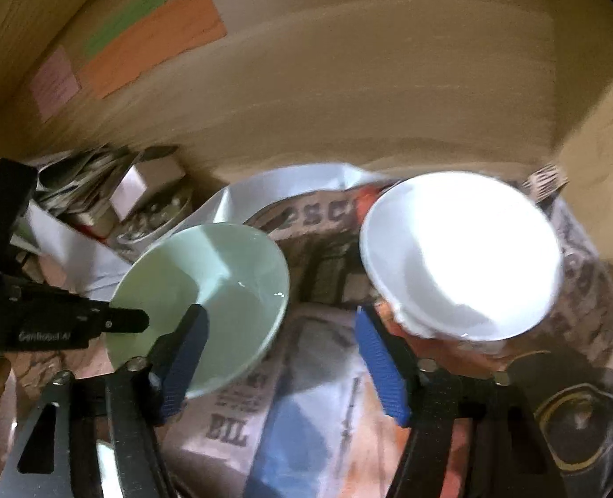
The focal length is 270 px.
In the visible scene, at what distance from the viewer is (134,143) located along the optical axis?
288mm

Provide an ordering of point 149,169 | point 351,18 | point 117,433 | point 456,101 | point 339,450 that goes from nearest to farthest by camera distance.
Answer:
point 117,433 → point 339,450 → point 351,18 → point 456,101 → point 149,169

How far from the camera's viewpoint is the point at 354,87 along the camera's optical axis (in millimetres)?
210

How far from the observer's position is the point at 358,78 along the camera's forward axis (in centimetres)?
20.2

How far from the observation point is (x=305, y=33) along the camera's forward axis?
17.9cm

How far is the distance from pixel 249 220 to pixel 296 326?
0.132 meters

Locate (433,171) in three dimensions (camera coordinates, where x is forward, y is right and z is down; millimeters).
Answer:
(249, 131, -78)

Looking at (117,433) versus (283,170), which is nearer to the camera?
(117,433)

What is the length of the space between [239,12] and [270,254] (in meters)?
0.216

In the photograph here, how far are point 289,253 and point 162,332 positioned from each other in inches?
5.16

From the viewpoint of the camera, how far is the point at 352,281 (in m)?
0.210

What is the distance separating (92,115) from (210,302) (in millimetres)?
319

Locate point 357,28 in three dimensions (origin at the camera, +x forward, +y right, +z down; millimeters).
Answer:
(168, 48, -180)

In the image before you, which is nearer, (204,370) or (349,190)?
(204,370)

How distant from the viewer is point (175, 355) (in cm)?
7.7

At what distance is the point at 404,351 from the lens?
0.282ft

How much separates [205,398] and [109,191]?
25.3cm

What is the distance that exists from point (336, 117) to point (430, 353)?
0.695 feet

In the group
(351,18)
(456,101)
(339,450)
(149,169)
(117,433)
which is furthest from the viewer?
(149,169)

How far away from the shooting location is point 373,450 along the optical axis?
0.119 metres

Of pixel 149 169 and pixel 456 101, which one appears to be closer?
pixel 456 101

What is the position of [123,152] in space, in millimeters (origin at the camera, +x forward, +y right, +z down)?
(289, -243, -130)

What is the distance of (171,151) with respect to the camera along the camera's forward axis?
28.4 cm
